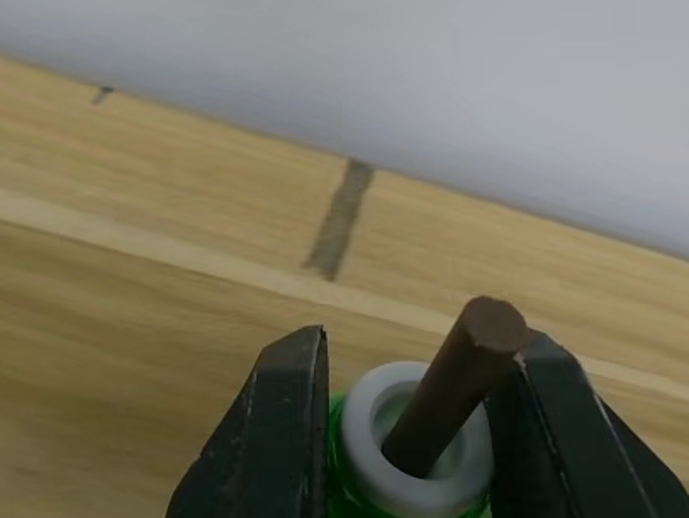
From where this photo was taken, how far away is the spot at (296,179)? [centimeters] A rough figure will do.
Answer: From where the picture was taken, the spot at (296,179) is about 20 centimeters away.
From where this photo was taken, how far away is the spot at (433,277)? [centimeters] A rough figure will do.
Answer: From where the picture was taken, the spot at (433,277) is about 20 centimeters away.
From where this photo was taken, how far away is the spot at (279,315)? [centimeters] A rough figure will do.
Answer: From where the picture was taken, the spot at (279,315) is about 17 centimeters away.
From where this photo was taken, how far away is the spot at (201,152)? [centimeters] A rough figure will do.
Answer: From where the picture was taken, the spot at (201,152) is about 20 centimeters away.
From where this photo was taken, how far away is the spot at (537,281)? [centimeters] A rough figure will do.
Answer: From where the picture was taken, the spot at (537,281) is about 21 centimeters away.
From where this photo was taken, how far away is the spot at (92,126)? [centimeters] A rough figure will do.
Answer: From where the picture was taken, the spot at (92,126) is about 19 centimeters away.
